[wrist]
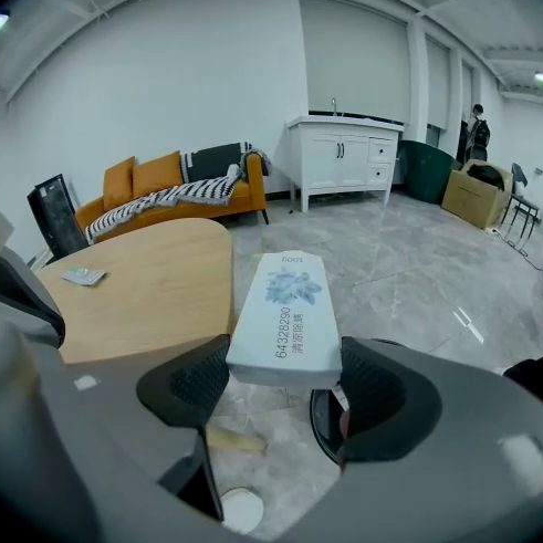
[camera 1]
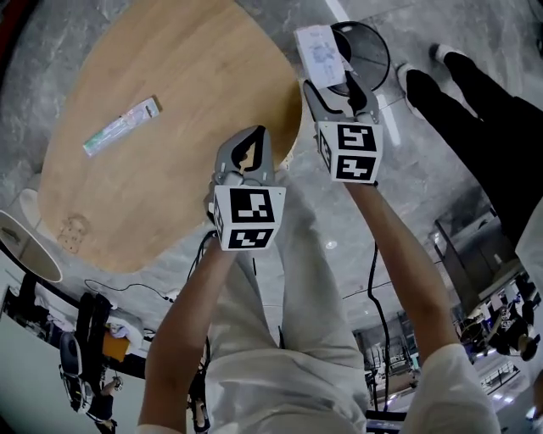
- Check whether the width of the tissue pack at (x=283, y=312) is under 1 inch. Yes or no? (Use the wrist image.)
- No.
